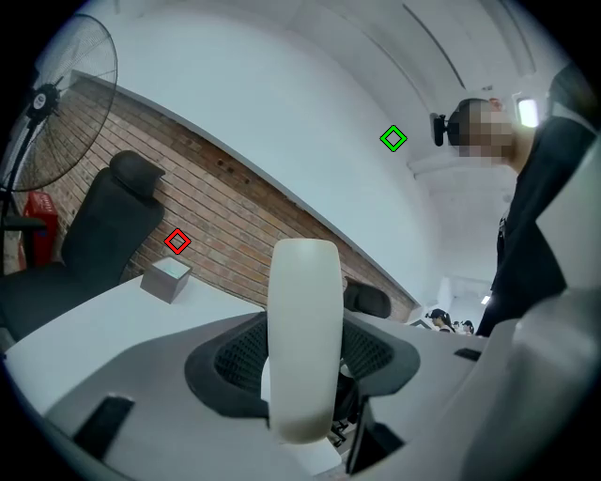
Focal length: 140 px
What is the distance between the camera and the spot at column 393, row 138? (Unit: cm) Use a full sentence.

Measured from the camera, the spot at column 393, row 138 is 132.0 cm away.

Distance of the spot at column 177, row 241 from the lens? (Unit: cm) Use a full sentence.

The range from the camera to the spot at column 177, row 241 is 63.6 cm.

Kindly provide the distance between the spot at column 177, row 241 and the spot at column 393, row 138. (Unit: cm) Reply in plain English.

Straight-line distance, the spot at column 177, row 241 to the spot at column 393, row 138: 230.0 cm.

